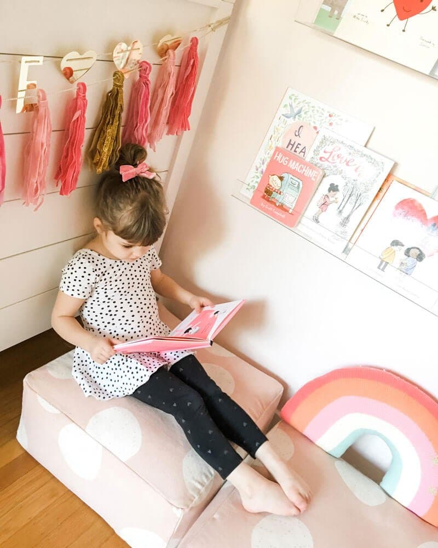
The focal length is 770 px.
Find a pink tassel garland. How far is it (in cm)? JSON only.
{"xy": [38, 153], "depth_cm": 153.3}
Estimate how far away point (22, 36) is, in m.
1.43
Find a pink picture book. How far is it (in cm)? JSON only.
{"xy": [187, 331], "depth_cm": 189.2}
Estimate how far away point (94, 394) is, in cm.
177.1
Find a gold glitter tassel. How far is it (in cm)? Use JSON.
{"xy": [109, 127], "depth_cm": 166.4}
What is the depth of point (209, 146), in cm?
202.3
